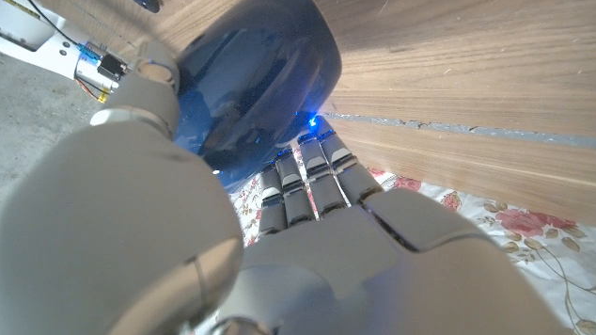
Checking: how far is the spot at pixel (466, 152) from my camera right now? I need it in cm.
~32.8 centimeters

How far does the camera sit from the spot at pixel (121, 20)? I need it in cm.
~45.0 centimeters

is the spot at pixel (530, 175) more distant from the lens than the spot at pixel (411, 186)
Nope

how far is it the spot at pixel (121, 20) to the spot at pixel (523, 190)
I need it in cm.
~82.3 centimeters

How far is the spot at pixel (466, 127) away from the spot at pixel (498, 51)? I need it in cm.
~12.0 centimeters

